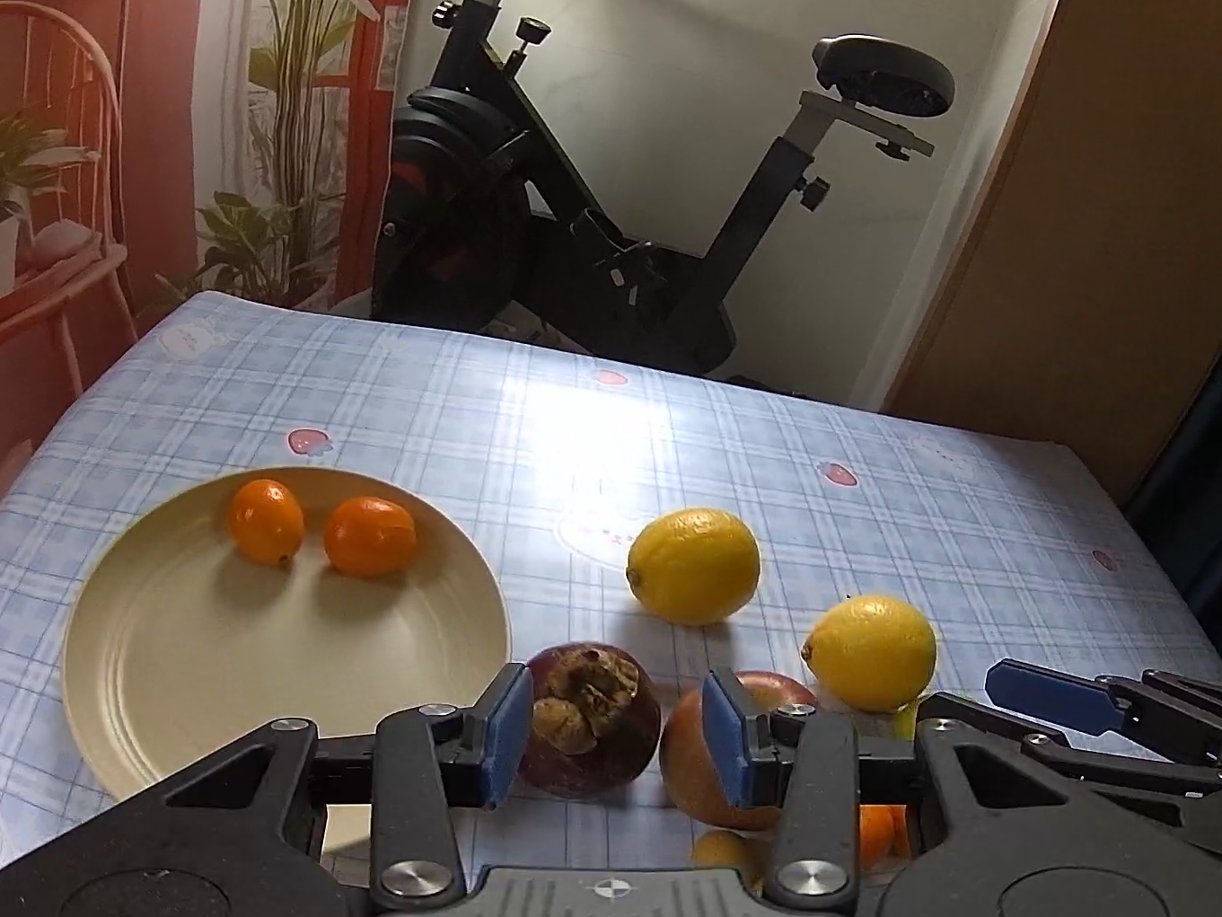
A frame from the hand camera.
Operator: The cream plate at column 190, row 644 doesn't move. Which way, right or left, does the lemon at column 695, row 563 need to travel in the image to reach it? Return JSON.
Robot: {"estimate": "left"}
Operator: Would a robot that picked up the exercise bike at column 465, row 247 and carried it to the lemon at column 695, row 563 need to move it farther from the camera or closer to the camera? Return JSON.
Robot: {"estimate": "closer"}
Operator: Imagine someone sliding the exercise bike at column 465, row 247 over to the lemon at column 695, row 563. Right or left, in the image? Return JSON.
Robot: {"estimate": "right"}
